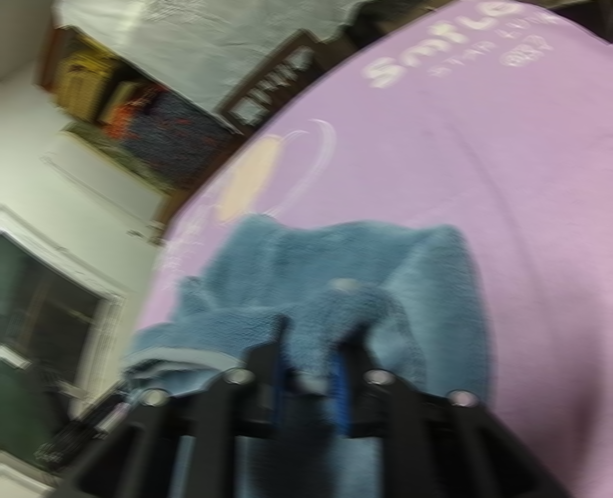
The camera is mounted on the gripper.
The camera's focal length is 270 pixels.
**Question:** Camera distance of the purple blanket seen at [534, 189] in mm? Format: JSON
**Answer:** {"answer_mm": 103}

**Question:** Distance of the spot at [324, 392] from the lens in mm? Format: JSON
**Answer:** {"answer_mm": 93}

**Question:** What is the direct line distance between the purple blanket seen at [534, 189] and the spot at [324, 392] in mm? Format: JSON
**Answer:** {"answer_mm": 142}

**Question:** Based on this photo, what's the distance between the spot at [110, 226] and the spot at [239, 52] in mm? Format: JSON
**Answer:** {"answer_mm": 1035}

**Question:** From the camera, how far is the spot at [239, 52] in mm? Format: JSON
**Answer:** {"answer_mm": 720}

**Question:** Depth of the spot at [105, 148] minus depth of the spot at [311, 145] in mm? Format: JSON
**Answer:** {"answer_mm": 849}

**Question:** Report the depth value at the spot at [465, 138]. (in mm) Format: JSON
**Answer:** {"answer_mm": 151}

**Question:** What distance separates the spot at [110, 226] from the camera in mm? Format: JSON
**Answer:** {"answer_mm": 1131}

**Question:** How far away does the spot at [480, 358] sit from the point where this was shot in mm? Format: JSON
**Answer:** {"answer_mm": 80}

